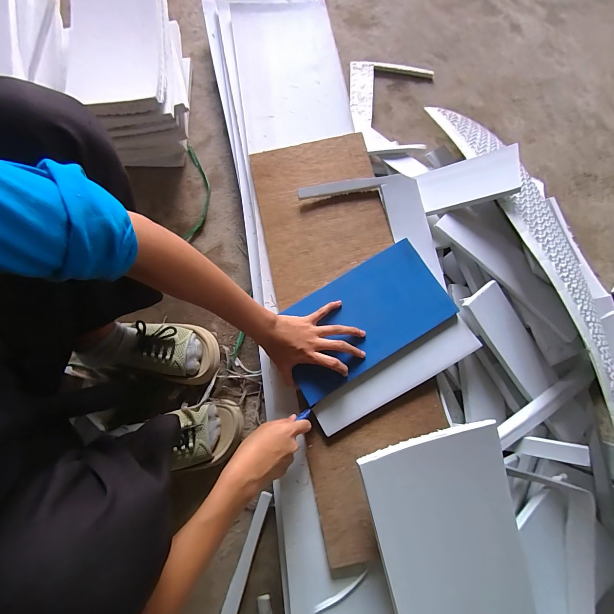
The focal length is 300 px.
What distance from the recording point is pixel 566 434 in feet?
1.549

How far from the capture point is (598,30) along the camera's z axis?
0.777m

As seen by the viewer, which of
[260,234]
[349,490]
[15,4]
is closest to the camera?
[349,490]

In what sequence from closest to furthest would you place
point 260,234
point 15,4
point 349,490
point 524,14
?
point 349,490 → point 260,234 → point 15,4 → point 524,14

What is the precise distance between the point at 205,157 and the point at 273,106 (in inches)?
7.17

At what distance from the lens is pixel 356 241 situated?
0.534 m

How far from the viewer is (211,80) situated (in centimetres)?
70.8

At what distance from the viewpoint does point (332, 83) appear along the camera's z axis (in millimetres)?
612

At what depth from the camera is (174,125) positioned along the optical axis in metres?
0.556

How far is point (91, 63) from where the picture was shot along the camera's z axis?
696mm

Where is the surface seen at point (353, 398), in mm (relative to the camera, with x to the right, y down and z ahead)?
(72, 144, 464)

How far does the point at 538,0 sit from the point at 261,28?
0.784m

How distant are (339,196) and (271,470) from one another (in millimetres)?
456

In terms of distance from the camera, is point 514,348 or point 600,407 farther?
point 600,407

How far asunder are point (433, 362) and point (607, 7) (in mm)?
1128

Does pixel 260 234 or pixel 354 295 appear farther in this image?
pixel 260 234

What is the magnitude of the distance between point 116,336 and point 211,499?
302mm

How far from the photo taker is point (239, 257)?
2.002 feet

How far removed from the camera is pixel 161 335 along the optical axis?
1.639ft

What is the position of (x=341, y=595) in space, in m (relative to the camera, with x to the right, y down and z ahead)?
(0.049, 0.415, 0.425)

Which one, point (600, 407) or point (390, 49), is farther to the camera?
point (390, 49)

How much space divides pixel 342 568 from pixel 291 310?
38.1 centimetres

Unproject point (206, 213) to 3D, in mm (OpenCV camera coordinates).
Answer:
(-213, -199, 628)
